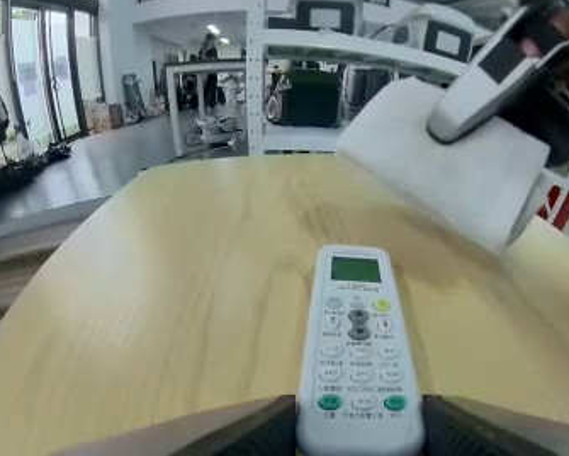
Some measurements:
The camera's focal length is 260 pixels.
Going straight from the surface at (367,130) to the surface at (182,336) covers 0.178m.
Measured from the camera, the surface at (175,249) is 0.224m away.
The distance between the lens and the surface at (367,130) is 0.174m.
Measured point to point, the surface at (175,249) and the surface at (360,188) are 0.225m apart.
